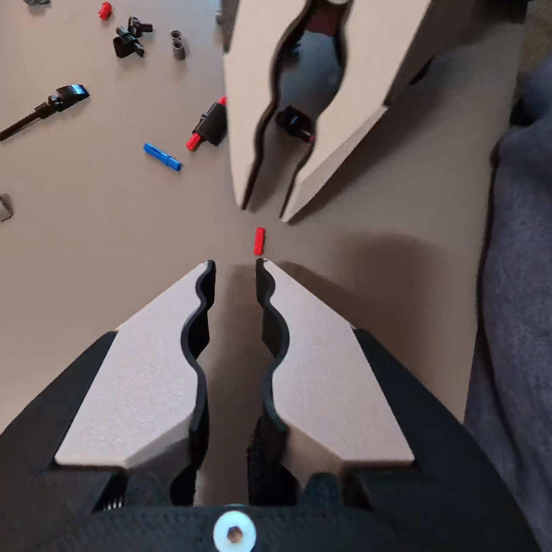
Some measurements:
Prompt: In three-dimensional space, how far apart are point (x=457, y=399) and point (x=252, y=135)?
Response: 6.4in.

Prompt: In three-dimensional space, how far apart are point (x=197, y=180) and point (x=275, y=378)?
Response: 5.9in.

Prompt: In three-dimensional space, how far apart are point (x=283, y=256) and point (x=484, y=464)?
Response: 5.4in.

